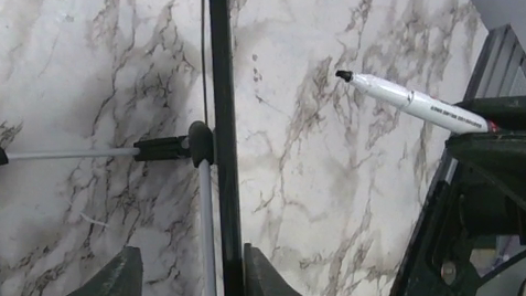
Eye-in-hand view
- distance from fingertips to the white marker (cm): 12.7
